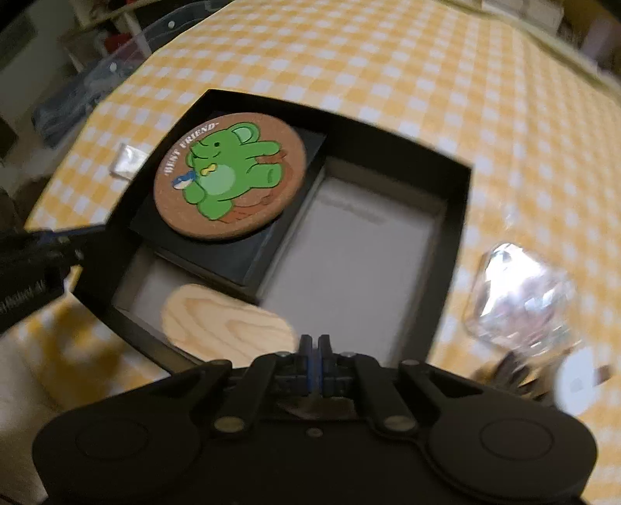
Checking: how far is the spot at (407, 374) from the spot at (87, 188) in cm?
~32.8 centimetres
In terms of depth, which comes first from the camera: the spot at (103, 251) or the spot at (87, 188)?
the spot at (103, 251)
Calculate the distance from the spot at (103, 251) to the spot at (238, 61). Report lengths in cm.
~26.4 centimetres
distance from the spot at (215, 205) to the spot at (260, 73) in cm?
~20.5 centimetres
